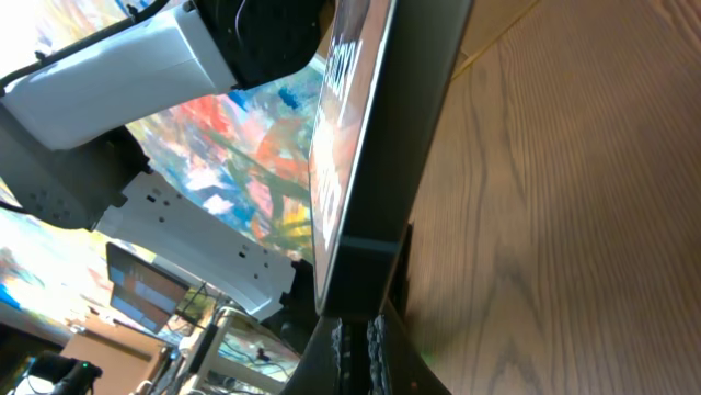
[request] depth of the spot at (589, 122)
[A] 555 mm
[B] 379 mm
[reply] [B] 379 mm
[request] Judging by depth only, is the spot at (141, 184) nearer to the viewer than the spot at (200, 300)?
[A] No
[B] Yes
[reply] [B] Yes
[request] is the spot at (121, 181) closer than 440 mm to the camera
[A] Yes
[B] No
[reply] [A] Yes
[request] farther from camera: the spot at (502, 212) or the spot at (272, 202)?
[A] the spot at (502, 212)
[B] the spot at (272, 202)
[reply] [B] the spot at (272, 202)
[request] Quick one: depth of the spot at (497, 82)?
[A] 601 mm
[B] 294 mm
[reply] [A] 601 mm
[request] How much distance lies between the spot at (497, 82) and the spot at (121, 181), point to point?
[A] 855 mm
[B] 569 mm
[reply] [B] 569 mm
